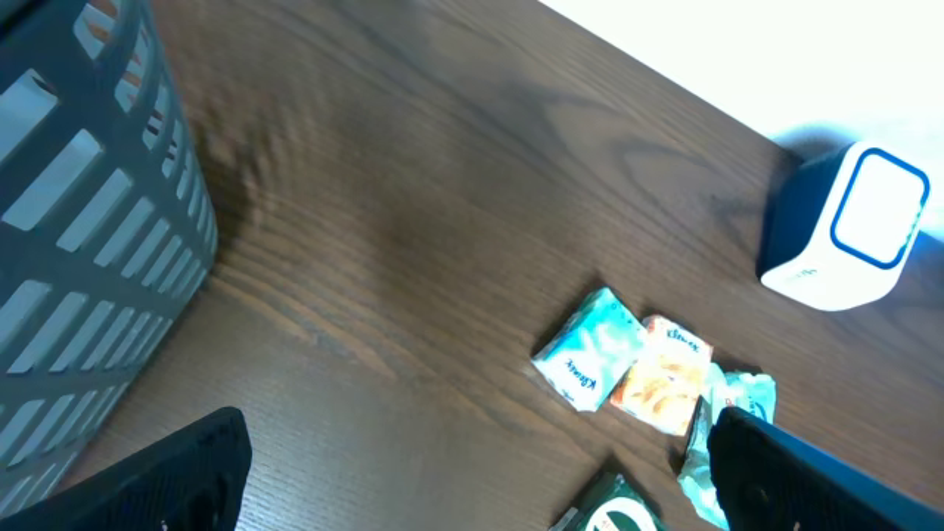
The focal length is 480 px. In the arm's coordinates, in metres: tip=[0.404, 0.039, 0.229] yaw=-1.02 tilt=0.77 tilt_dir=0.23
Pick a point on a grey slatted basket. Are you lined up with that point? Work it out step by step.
Grey slatted basket: pixel (106, 208)
Where the gripper would land if it went straight down: (369, 408)
Offset right in the image ≈ -0.102 m
Offset up in the image ≈ 0.066 m
Image right, in the arm's axes = (cos(yaw), sin(yaw)) = (cos(-1.02), sin(-1.02)) = (0.523, -0.852)
Image up, in the arm's axes = (-sin(yaw), cos(yaw)) = (0.852, 0.523)
Move = offset right × image right + offset up × image up = -0.102 × (0.523, -0.852) + 0.066 × (0.852, 0.523) = (0.003, 0.121) m
New position = tip + move = (0.404, 0.039) + (0.003, 0.121) = (0.407, 0.160) m
Length of the move = √(0.003² + 0.121²) = 0.121 m
Lined up (within 0.02 m)? 0.121 ≥ 0.02, so no
